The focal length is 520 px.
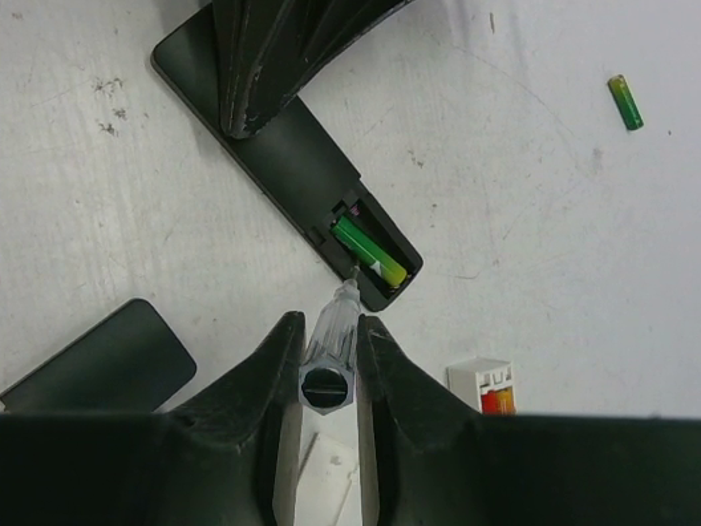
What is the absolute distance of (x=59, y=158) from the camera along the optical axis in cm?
18.1

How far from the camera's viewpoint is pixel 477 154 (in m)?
0.305

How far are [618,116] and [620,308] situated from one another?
5.70 inches

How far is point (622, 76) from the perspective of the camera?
15.18 inches

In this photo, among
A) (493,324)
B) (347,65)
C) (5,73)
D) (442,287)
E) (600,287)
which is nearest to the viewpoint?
(5,73)

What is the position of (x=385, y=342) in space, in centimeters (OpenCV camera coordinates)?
(0.8, 1.8, 11.8)

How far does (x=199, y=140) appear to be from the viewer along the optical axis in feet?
0.692

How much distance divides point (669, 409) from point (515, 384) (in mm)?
194

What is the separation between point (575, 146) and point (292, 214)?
234 millimetres

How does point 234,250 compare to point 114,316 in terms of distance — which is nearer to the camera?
point 114,316

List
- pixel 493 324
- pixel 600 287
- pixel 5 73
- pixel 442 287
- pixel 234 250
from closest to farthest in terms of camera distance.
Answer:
pixel 5 73
pixel 234 250
pixel 442 287
pixel 493 324
pixel 600 287

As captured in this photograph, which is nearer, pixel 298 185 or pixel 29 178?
pixel 29 178

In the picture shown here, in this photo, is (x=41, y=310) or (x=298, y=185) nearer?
(x=41, y=310)

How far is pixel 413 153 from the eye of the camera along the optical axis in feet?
0.907

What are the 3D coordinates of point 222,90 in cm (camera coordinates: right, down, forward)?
(-4.8, -6.4, 19.2)

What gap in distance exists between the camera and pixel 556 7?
14.06 inches

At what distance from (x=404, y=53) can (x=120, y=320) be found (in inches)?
7.65

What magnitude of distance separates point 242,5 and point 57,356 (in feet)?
0.440

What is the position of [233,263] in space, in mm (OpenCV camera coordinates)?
(-49, 0, 217)

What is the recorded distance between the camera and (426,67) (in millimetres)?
285

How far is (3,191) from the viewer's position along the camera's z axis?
0.171 meters

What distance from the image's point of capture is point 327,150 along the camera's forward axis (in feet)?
0.755

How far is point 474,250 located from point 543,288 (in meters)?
0.067
